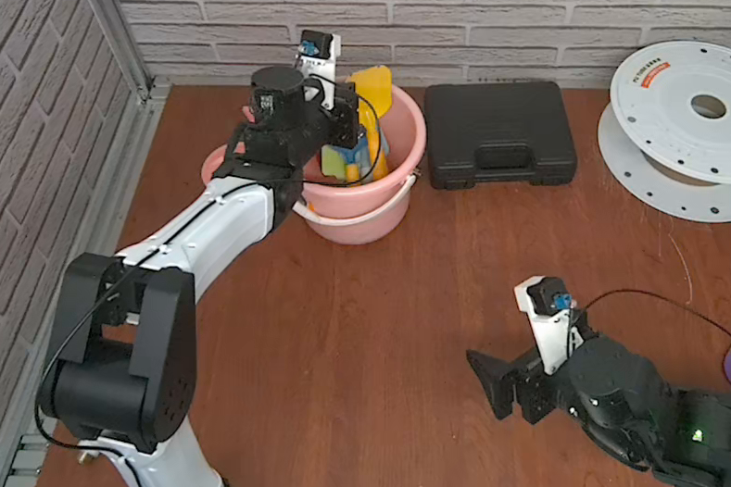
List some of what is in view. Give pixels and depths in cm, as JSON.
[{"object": "black plastic tool case", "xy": [508, 130], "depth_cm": 110.2}, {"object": "white empty filament spool", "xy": [708, 132], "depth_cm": 103.8}]
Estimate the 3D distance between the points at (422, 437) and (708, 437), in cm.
38.3
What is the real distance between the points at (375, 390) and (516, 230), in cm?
32.3
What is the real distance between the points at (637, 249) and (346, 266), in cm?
44.1
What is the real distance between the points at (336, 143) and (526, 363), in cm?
34.9
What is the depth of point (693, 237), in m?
1.03
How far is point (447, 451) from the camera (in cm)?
83.5
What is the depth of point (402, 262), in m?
1.01
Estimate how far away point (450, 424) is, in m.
0.85
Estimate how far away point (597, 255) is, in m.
1.01
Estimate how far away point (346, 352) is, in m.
0.92
